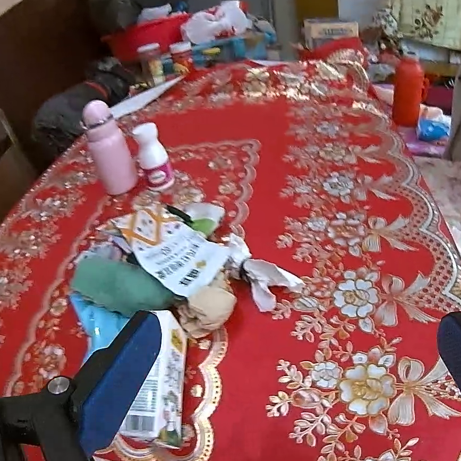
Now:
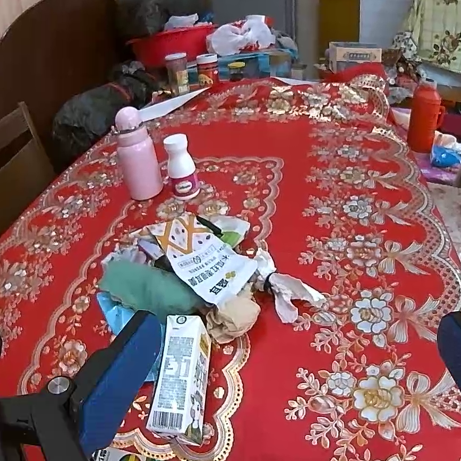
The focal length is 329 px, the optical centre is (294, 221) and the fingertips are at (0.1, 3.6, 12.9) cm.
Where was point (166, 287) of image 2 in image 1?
[135, 281]
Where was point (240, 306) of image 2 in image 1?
[213, 297]
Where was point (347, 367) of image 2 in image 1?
[332, 356]
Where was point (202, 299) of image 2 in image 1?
[172, 292]
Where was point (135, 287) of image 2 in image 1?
[104, 284]
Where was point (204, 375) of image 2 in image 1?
[178, 373]
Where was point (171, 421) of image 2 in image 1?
[143, 425]
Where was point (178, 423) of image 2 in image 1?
[150, 427]
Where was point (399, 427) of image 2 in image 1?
[392, 419]
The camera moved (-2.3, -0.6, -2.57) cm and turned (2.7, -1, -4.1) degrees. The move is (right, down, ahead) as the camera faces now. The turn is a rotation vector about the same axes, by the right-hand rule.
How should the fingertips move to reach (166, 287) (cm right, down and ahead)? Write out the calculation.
Match in image 1: (135, 281)
Lens distortion: too large to triangulate
Depth by eye ≈ 32.5 cm
Right of the camera ≈ -13.5 cm
Down from the camera ≈ 6.9 cm
From the fingertips = (right, down, depth) − fingertips = (-13.5, 6.9, 32.5) − (0.1, 3.6, 12.9) = (-13.6, 3.3, 19.6) cm
Is that point where the fingertips would close? no
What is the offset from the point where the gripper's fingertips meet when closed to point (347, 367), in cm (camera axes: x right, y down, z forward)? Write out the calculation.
Match in image 1: (332, 356)
Lens distortion: too large to triangulate
Depth by eye ≈ 30.7 cm
Right of the camera ≈ 5.4 cm
Down from the camera ≈ 14.8 cm
From the fingertips = (right, down, depth) − fingertips = (5.4, 14.8, 30.7) − (0.1, 3.6, 12.9) = (5.3, 11.2, 17.8) cm
Is that point where the fingertips would close? no
